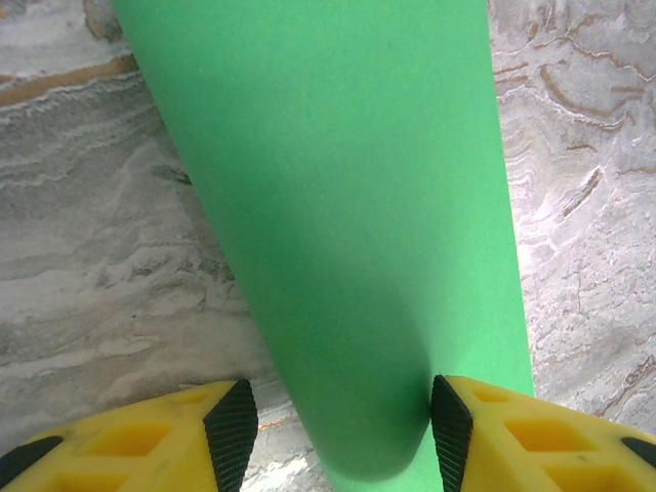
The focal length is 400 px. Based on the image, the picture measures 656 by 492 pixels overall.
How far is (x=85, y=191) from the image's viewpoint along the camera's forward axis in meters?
0.07

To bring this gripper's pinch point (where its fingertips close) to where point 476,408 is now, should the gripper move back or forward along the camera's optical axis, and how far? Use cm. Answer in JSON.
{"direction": "back", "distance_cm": 2.1}

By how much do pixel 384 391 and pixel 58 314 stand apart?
7.0 centimetres

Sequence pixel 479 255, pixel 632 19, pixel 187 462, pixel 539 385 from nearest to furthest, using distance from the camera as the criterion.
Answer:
pixel 187 462
pixel 479 255
pixel 632 19
pixel 539 385

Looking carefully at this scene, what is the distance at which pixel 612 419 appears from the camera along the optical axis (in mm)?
199

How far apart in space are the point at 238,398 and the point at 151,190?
1.81 inches

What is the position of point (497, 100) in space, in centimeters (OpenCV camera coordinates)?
(4.6, -4.1, 11.1)

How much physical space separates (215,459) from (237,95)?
65mm

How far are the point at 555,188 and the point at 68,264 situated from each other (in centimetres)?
13.8

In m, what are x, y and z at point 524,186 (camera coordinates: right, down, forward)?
(0.060, -0.019, 0.125)

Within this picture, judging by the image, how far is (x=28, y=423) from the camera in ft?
0.23

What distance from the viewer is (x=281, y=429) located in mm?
100

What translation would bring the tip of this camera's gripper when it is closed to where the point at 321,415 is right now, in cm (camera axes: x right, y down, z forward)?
(-0.4, 0.5, 0.2)

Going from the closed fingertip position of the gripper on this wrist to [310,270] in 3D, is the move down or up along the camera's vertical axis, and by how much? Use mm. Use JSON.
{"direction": "up", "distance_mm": 30}

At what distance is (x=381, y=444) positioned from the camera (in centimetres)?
10.0

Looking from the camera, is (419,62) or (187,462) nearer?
(187,462)

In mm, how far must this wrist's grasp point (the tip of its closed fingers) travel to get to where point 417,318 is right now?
27

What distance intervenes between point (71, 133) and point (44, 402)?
0.158 ft

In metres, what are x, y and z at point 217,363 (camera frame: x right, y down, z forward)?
(-0.025, 0.025, 0.087)

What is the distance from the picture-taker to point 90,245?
70 mm

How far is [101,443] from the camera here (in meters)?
0.06

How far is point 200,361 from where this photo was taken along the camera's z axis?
0.09m

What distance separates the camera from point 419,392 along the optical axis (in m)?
0.10

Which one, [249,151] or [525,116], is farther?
[525,116]

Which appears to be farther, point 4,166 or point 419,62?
point 419,62

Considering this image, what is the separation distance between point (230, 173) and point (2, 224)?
37 mm

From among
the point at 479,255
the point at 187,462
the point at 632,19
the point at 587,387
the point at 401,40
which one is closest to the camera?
the point at 187,462
